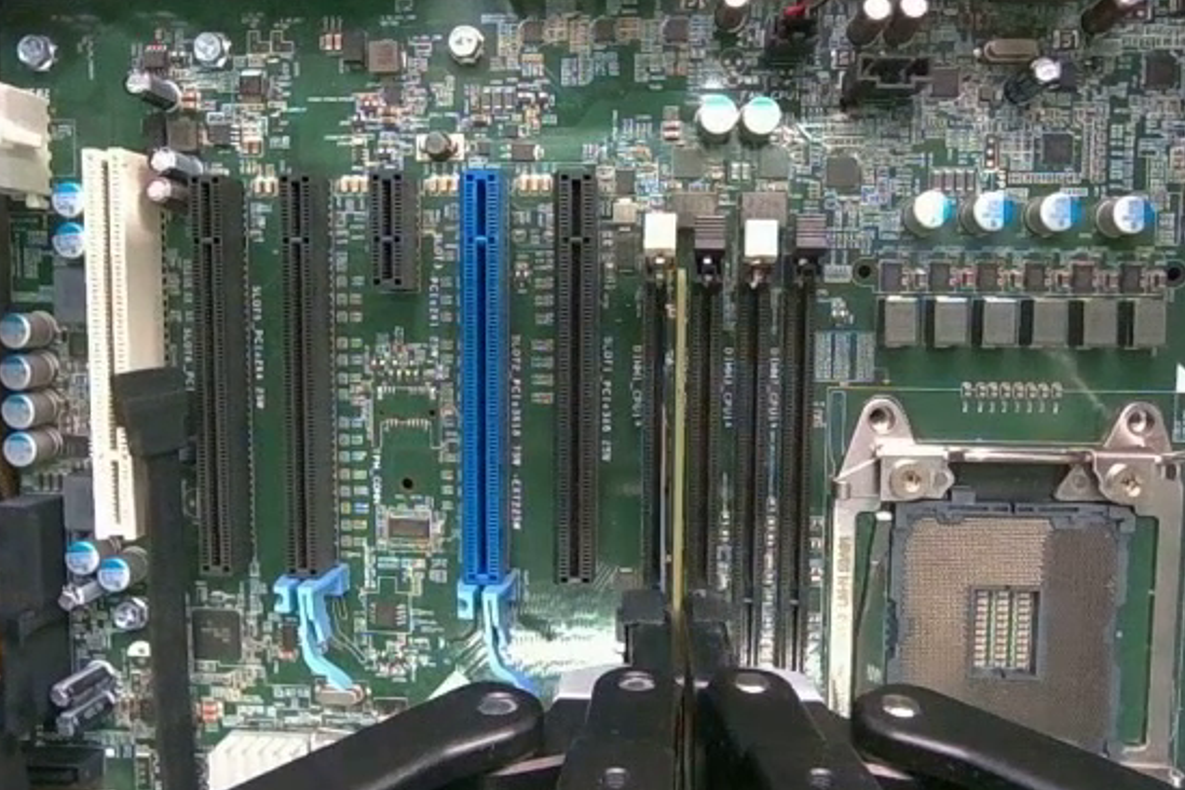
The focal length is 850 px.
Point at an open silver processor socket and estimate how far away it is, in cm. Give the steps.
Position in the image: (1004, 609)
Edges: (831, 584), (1176, 592)
Apparent size = sqrt((1176 - 831)**2 + (592 - 584)**2) = 345 px
True size ~ 7.6 cm
Depth = focal length * true size / apparent size = 850 * 7.6 / 345 = 18.7 cm
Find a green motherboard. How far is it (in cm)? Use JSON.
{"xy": [393, 391], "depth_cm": 19.5}
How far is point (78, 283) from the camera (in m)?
0.192
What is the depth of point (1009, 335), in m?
0.179
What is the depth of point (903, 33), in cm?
17.7
